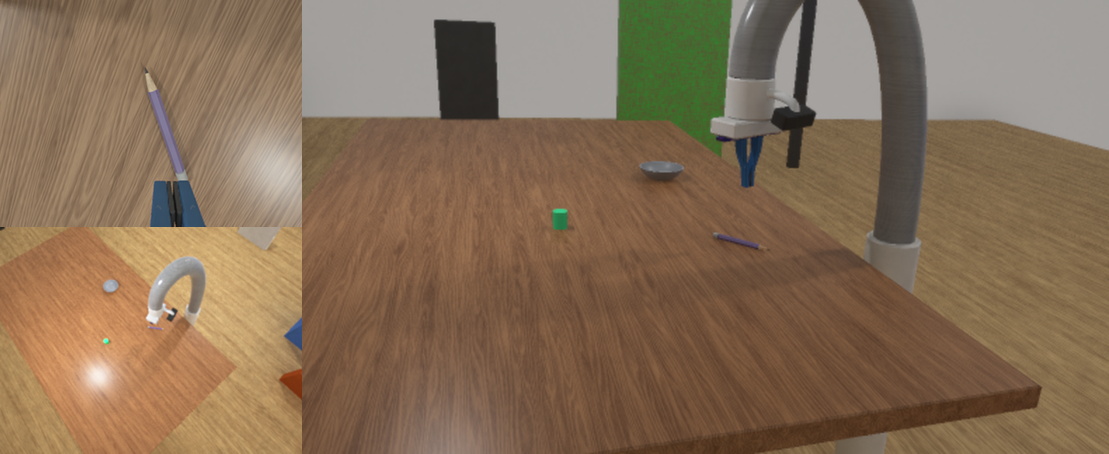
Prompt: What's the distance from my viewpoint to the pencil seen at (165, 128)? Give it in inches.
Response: 8.6 in

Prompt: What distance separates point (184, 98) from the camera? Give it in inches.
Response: 8.6 in

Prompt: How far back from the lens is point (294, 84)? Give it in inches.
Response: 8.4 in

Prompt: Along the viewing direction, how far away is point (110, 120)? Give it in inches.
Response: 8.9 in

